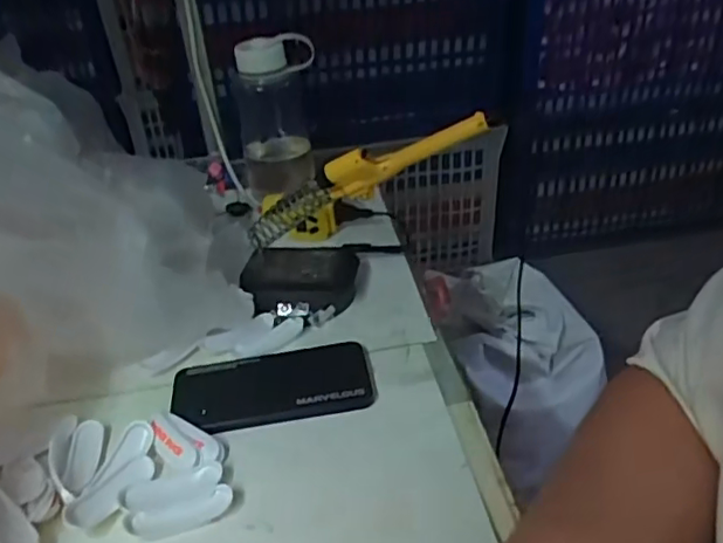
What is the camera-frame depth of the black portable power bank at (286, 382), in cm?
54.8
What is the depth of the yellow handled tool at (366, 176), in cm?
59.3
